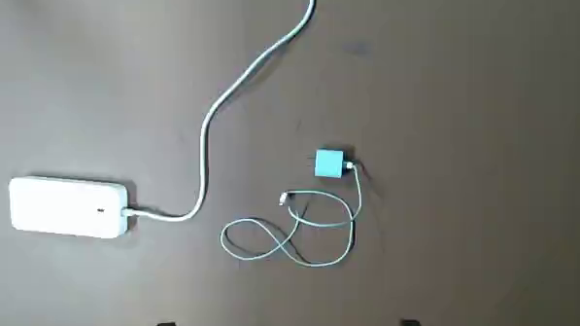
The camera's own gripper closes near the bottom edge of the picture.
* **tool tip to the charger along axis (centimetres):** 44.4
* **TCP aim correction toward the charger (centimetres):** right: 3.8, then up: 4.7
